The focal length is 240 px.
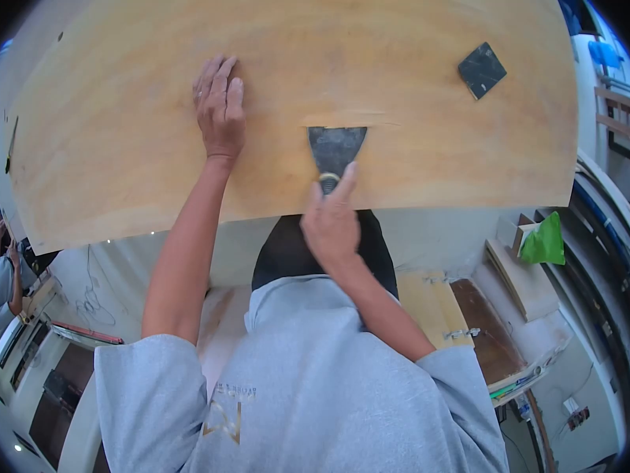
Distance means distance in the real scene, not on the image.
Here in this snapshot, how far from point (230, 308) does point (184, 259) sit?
1242mm

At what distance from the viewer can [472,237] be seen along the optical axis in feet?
4.57

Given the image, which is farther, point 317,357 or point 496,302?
point 496,302

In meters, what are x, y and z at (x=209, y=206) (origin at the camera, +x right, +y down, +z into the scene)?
(-0.147, -0.043, 0.315)

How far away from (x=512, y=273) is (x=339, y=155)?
1425 mm

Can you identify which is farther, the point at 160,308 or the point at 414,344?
the point at 414,344

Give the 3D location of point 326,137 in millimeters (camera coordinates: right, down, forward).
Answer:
(19, -156, 359)

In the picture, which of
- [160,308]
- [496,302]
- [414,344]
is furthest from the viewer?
[496,302]

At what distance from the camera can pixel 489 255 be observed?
1311mm

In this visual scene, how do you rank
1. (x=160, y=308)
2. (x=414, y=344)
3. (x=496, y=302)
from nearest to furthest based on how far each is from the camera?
(x=160, y=308) < (x=414, y=344) < (x=496, y=302)

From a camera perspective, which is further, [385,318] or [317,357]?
[385,318]

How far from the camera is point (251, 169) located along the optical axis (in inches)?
15.51

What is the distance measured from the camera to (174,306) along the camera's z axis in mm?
243

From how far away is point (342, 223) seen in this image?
1.143 ft

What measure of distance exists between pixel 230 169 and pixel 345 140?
7.19 inches

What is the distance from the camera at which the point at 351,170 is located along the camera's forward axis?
357 millimetres

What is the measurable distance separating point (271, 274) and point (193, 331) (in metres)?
0.31

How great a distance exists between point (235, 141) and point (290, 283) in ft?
1.06

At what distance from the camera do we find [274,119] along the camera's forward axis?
0.36 m

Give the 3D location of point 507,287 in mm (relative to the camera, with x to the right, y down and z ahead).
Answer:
(1238, 309, 1160)

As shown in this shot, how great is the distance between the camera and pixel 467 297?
1291mm

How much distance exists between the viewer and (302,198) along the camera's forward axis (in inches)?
16.02

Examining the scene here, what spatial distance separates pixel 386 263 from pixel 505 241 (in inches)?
46.27
